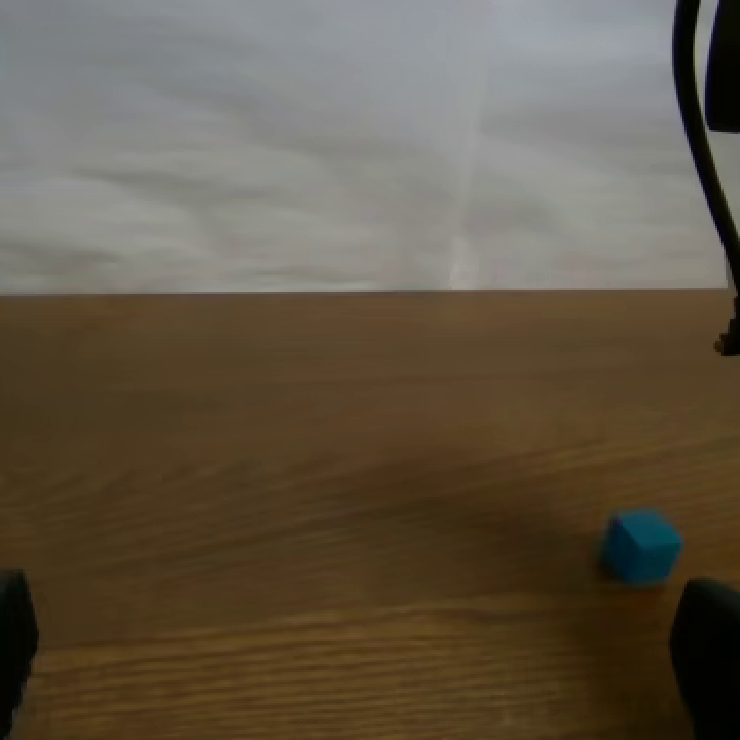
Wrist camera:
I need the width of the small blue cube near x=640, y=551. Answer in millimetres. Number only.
39
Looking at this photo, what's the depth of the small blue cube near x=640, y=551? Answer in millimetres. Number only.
340
